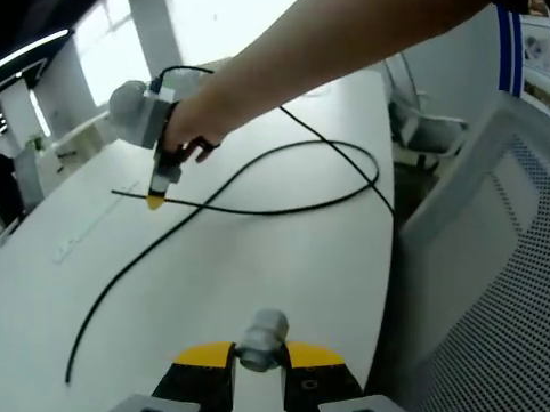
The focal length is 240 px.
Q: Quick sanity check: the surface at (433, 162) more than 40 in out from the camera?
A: Yes.
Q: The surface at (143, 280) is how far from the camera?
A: Its depth is about 29.7 cm.
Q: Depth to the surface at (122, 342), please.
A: It's about 21.8 cm away.
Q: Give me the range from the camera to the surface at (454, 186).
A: It's roughly 20.9 cm from the lens.
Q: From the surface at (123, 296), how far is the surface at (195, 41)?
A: They're about 289.0 cm apart.
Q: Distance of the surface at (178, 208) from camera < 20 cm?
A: No.
